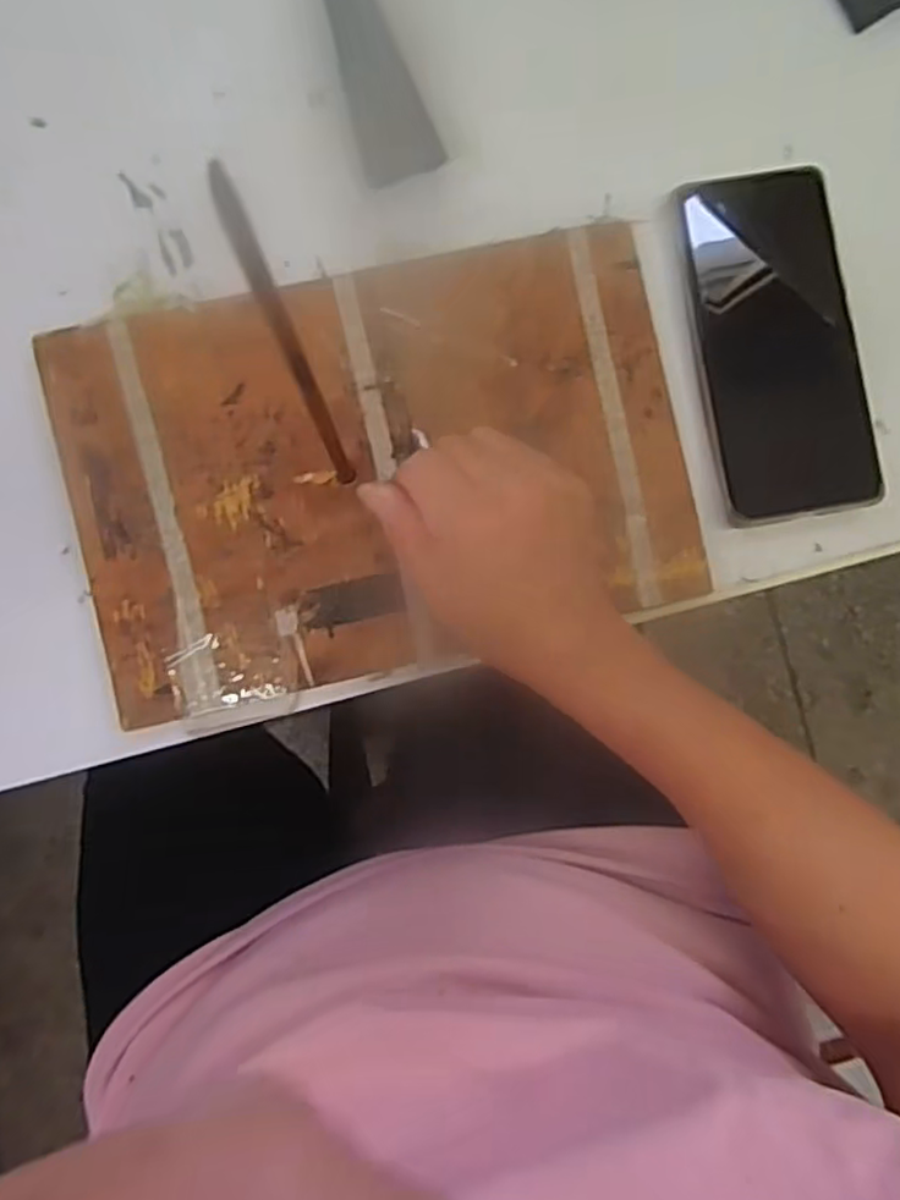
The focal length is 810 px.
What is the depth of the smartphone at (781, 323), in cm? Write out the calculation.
Edge pixels: (738, 176), (806, 515)
True span across the line of sight ≈ 16.0 cm
Apparent span = √((806 − 738)² + (515 − 176)²) = 346 px
Depth = focal length × true span ÷ apparent span = 810 × 16.0 ÷ 346 = 37.5 cm
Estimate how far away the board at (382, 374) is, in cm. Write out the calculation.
Edge pixels: (77, 538), (671, 402)
True span across the line of sight ≈ 27.6 cm
Apparent span = √((671 − 77)² + (538 − 402)²) = 609 px
Depth = focal length × true span ÷ apparent span = 810 × 27.6 ÷ 609 = 36.7 cm
